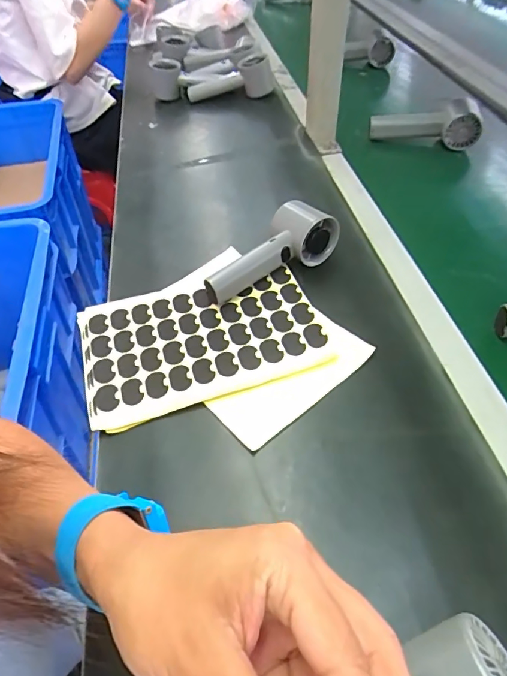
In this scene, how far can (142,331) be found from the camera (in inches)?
18.15

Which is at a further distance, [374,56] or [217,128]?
[374,56]

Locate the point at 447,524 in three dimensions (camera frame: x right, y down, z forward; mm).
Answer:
(134, 129, 314)

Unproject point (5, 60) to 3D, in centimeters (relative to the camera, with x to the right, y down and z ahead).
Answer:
(-59.7, -66.8, 109.4)

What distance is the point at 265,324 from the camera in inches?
17.81

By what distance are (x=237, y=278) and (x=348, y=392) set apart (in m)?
0.166

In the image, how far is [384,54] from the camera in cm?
98.9

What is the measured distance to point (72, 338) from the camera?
2.578 feet

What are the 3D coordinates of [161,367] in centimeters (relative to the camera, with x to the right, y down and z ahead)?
(-8.6, 2.7, 42.7)

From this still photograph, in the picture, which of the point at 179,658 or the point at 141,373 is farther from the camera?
the point at 141,373

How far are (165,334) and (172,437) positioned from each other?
11.4 cm

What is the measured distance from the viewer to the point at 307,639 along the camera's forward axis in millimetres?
147

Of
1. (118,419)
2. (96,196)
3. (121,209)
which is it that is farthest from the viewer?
(96,196)

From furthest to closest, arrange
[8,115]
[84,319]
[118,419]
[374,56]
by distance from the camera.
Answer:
[8,115]
[374,56]
[84,319]
[118,419]

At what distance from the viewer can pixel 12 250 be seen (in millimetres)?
752

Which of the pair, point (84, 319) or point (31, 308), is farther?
point (31, 308)

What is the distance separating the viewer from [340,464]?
0.360 metres

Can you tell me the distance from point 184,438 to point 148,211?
14.37 inches

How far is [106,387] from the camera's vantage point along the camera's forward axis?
41.6cm

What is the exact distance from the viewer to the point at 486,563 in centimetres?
29.4

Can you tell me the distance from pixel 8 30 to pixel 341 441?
1.180m

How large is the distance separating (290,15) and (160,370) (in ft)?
4.916

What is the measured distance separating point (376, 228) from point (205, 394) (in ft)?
1.042
